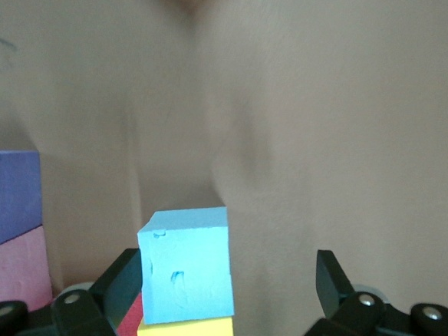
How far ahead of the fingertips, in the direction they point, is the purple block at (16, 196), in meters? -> Roughly 0.044 meters
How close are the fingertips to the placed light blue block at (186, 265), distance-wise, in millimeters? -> Roughly 25 millimeters
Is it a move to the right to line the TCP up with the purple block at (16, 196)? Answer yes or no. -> No
